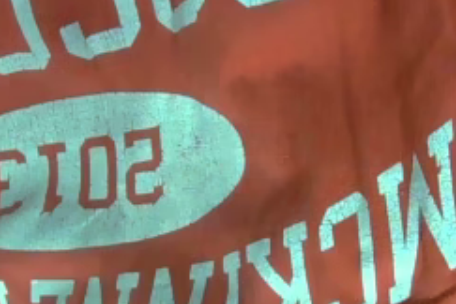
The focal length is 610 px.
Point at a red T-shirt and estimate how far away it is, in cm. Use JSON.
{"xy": [259, 192], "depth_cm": 21.3}
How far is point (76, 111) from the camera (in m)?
0.229
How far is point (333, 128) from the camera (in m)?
0.203
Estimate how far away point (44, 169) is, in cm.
23.7
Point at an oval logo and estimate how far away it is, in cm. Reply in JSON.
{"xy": [92, 171], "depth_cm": 23.0}
